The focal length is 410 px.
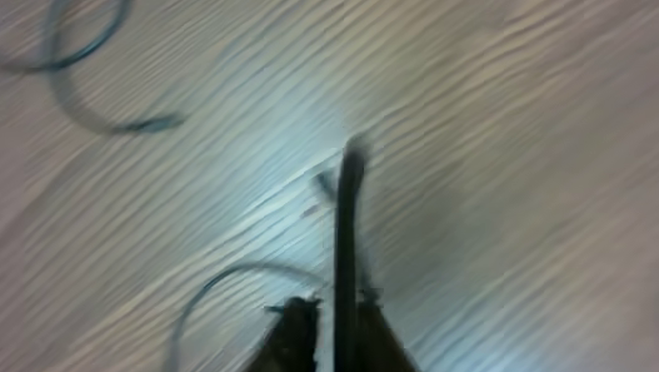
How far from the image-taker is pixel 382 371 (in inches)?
2.45

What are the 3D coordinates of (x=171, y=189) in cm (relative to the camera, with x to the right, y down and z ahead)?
(-12.7, 0.3, 33.0)

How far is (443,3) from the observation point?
32.4cm

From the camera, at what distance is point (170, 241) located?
0.330 metres

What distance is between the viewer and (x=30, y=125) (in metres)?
0.334

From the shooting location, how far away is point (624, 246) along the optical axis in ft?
1.047

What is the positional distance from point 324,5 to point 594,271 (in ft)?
1.004

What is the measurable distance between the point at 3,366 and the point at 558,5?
1.755 ft

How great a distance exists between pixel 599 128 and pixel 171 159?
34.8 cm

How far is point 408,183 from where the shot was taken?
32.5cm

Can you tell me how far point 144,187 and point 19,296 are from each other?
133mm

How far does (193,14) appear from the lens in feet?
1.084

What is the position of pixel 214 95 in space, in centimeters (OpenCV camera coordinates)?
(-9.3, -7.3, 33.0)

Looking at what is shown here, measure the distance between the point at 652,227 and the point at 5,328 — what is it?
52.6 cm

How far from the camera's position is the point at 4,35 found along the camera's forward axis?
0.335 meters

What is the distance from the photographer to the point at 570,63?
321 millimetres

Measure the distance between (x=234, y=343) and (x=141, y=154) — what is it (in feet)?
0.554

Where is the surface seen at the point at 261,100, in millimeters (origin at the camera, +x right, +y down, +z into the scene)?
(-55, -69, 328)
